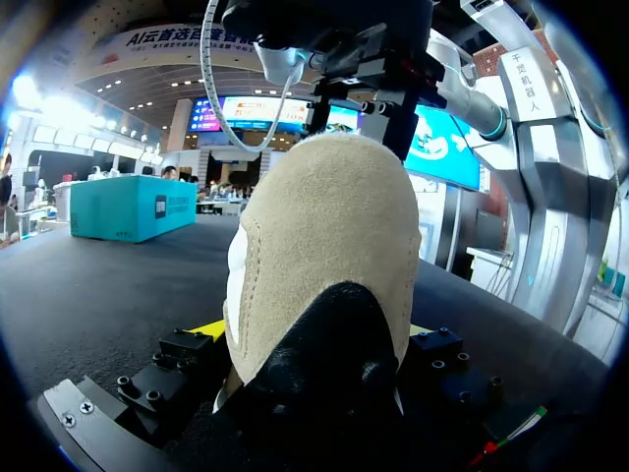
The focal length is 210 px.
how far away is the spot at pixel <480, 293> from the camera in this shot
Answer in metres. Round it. I'd say 0.25 metres.
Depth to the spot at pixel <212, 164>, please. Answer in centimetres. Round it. Roughly 540 centimetres.
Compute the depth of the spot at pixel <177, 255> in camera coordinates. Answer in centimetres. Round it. The spot at pixel <177, 255> sits about 30 centimetres away.
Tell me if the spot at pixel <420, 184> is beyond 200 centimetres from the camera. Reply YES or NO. YES
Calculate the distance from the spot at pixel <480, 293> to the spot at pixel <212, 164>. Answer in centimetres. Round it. 653 centimetres
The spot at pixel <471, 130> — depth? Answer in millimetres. Approximately 1318 millimetres.
